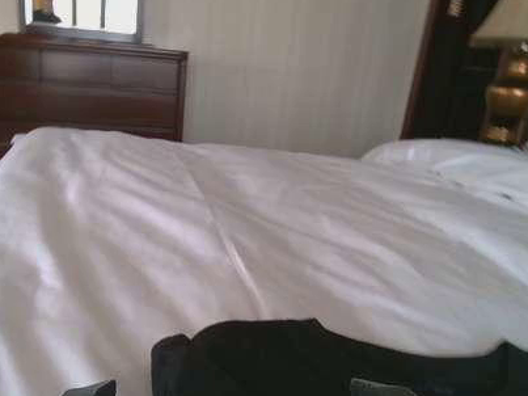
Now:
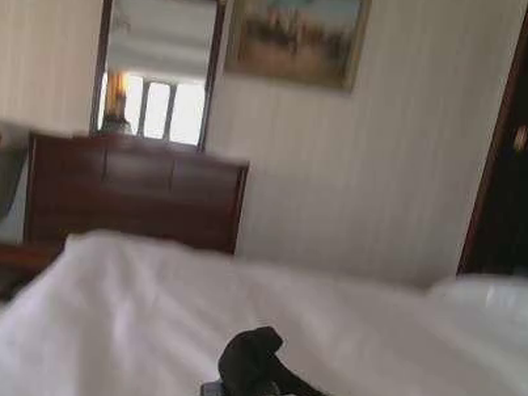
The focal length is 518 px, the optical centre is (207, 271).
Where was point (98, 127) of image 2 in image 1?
[27, 23]
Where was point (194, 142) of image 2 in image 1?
[131, 31]
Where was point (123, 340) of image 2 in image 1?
[76, 202]
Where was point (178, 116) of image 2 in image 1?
[111, 5]
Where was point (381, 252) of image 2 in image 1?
[326, 133]
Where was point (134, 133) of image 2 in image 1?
[67, 26]
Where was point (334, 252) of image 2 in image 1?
[281, 137]
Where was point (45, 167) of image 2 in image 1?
out of view
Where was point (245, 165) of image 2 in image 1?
[185, 52]
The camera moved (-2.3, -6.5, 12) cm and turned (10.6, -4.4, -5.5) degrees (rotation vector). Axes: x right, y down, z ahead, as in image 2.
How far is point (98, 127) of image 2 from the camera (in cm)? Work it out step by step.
Same point in image 1: (27, 23)
Lens distortion: small
Corrected for the turn = (27, 23) rotated by (-10.6, 4.4, 5.5) degrees = (99, 124)
Shift in y = 124 − 127 = -3 px, too small to triangulate
Depth by eye ≈ 311.9 cm
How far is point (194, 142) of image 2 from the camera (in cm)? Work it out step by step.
Same point in image 1: (131, 31)
Lens distortion: small
Corrected for the turn = (131, 31) rotated by (-10.6, 4.4, 5.5) degrees = (192, 137)
Shift in y = 137 − 142 = -5 px, too small to triangulate
Depth by eye ≈ 316.9 cm
